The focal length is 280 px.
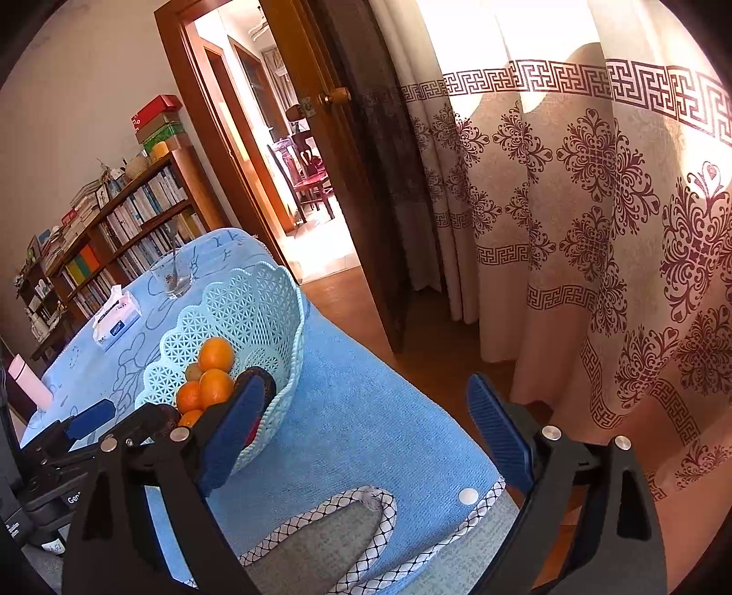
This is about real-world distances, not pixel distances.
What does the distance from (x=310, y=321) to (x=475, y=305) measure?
2.779ft

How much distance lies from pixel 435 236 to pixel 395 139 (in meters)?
0.406

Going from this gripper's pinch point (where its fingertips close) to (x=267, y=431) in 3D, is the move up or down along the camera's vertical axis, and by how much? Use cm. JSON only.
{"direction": "down", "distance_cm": 4.0}

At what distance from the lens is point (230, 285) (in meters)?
0.266

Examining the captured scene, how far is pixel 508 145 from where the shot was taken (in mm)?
437

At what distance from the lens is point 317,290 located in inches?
67.45

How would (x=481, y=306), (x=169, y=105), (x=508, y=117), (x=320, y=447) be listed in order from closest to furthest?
(x=320, y=447) < (x=508, y=117) < (x=481, y=306) < (x=169, y=105)

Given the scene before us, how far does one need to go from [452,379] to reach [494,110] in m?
0.818

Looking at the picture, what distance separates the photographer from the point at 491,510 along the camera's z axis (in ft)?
0.376

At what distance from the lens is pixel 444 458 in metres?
0.148

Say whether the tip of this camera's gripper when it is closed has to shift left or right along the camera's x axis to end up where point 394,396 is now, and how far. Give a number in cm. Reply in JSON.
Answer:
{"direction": "right", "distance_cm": 2.0}

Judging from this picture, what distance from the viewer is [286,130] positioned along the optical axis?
3822 millimetres

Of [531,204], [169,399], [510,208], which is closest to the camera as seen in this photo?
[169,399]

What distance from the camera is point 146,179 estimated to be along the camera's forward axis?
100.6cm

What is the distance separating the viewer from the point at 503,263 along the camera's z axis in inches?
23.98

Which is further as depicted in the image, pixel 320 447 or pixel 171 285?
pixel 171 285

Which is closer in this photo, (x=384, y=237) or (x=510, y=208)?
(x=510, y=208)

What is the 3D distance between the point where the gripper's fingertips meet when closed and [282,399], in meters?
0.049

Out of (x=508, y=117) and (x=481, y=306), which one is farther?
(x=481, y=306)

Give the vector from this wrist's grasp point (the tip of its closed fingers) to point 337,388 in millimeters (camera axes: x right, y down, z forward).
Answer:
(-19, 28, 68)

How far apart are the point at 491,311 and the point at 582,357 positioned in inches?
14.17

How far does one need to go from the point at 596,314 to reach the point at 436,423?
0.331m

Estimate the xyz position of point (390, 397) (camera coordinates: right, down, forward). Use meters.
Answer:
(0.019, 0.066, 0.183)

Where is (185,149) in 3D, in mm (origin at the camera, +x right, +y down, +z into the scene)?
(-876, -743, 1039)

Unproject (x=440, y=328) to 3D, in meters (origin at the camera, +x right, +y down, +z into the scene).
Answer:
(0.315, 0.117, 1.105)

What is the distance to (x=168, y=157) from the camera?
93.7cm

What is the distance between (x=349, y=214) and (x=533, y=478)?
0.773 m
